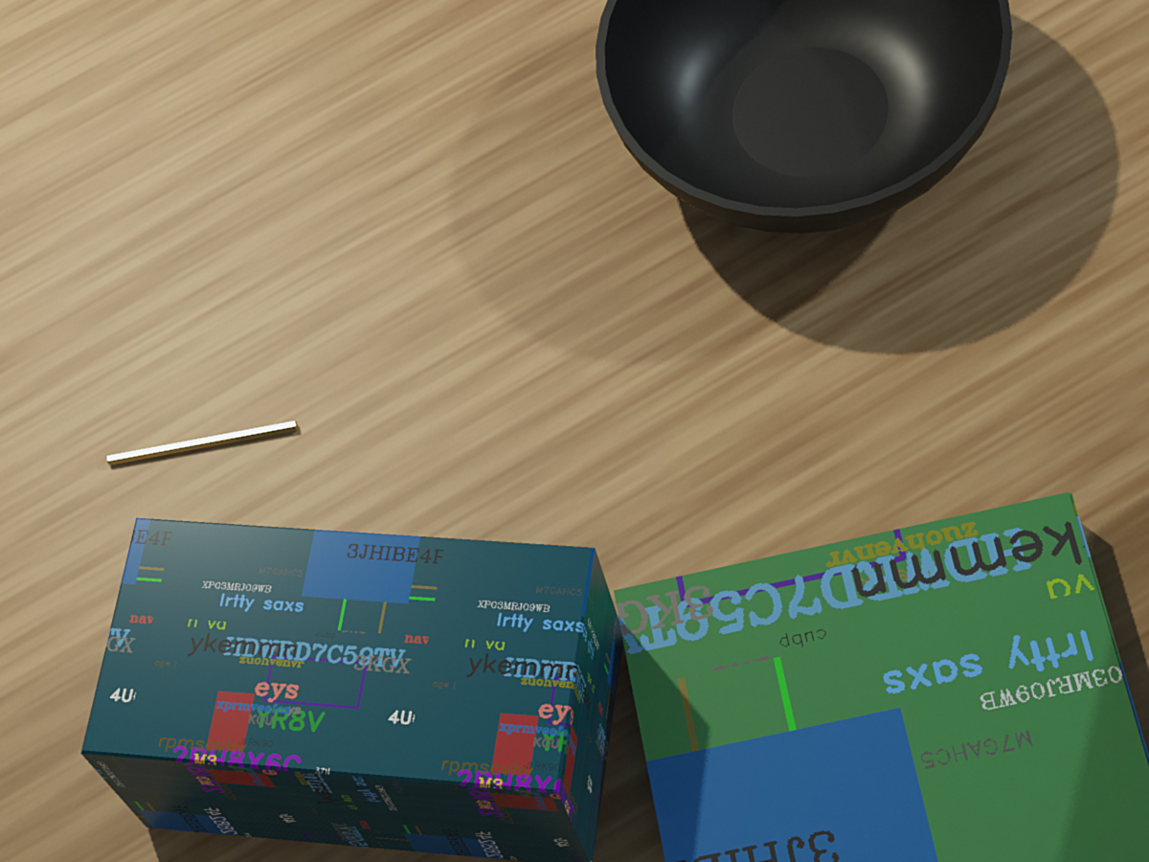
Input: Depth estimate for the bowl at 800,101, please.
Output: approximately 34.2 in
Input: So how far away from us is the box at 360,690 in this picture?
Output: approximately 28.6 in
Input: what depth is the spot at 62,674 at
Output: approximately 32.1 in
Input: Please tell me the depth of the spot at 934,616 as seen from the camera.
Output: approximately 30.1 in
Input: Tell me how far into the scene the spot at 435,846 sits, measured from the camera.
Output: approximately 30.0 in
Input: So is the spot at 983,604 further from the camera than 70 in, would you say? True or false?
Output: false
